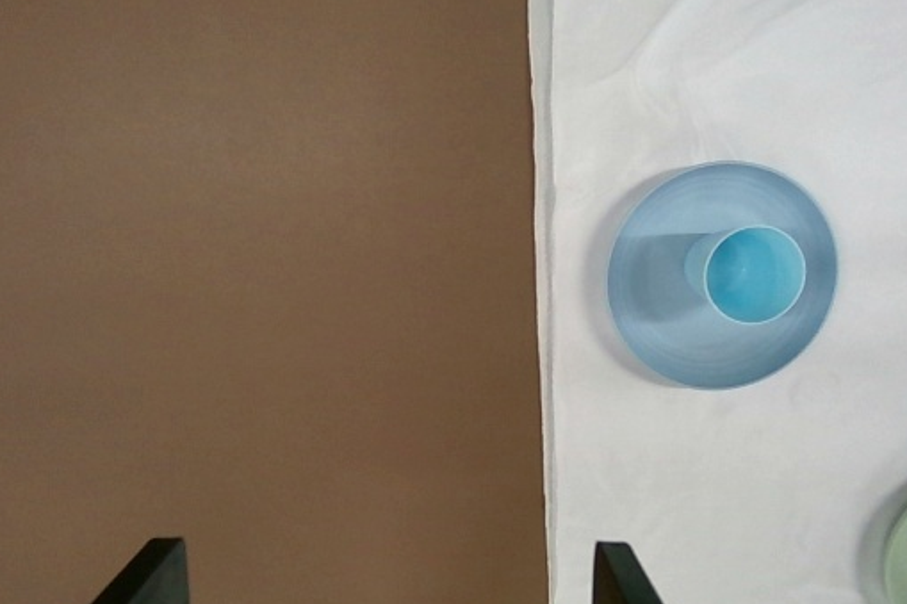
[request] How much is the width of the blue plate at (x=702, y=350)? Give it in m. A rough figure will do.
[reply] 0.20 meters
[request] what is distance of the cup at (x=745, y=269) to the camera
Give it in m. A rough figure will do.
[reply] Around 0.59 meters.
